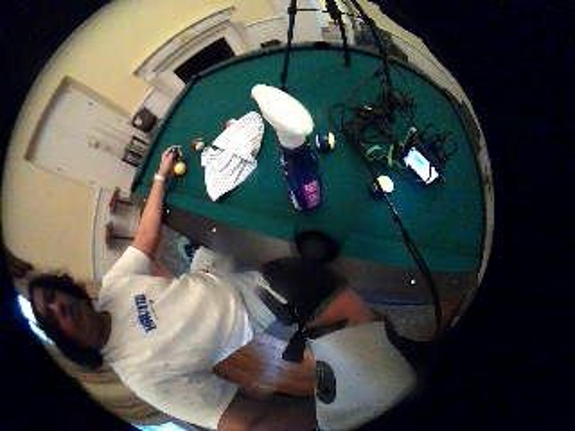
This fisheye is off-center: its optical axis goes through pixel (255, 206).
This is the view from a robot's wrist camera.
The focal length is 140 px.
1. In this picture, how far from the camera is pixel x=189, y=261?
around 104.1 centimeters
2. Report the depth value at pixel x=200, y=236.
around 44.2 centimeters
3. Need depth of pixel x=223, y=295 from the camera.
around 46.0 centimeters
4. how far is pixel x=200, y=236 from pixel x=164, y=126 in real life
around 99.6 centimeters
